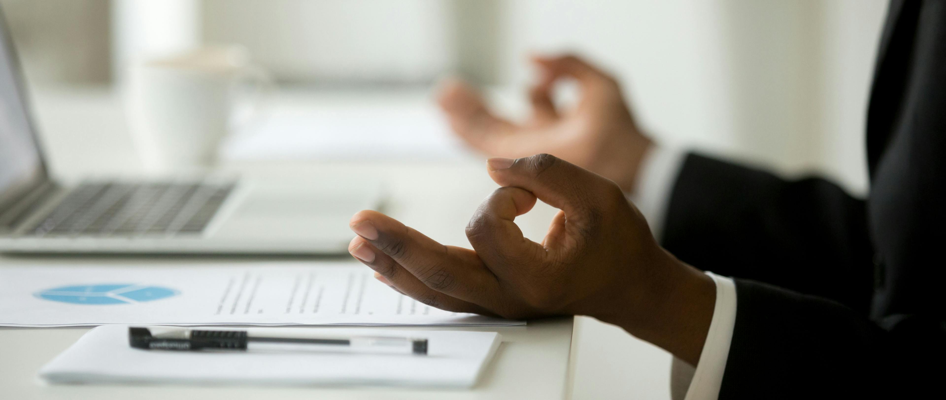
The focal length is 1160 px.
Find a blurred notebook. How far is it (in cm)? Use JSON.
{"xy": [274, 367], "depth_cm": 49.6}
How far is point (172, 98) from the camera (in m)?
0.950
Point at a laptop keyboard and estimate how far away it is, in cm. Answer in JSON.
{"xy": [134, 209], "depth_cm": 74.2}
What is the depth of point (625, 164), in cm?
101.7
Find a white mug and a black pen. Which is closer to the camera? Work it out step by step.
White mug: at (192, 105), depth ~ 95.5 cm
Black pen: at (264, 343), depth ~ 51.1 cm
Compare the depths: 51.1 < 95.5
Answer: black pen
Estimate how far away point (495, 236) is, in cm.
52.3
